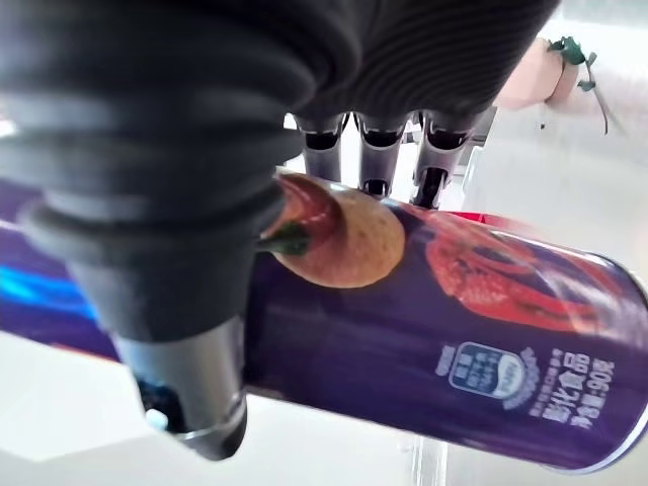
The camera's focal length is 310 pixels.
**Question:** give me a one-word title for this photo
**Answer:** grip

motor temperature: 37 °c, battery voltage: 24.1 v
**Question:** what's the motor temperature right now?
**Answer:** the motor temperature is 37 °c.

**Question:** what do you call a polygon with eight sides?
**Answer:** an octagon

**Question:** What depth would a depth sensor at the camera report for the can at pixel (476,345)?
**Answer:** 0.091 m

**Question:** If I'm looking through this camera, how far away is point (453,318)?
**Answer:** 0.093 m

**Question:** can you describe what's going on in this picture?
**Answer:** a dark robotic gripper with ribbed fingers and shiny metallic tips is up close to a purple cylindrical container with chinese text and food pictures on it. the background is mostly white and bright, with something pinkish and a bit of green near the top right corner.

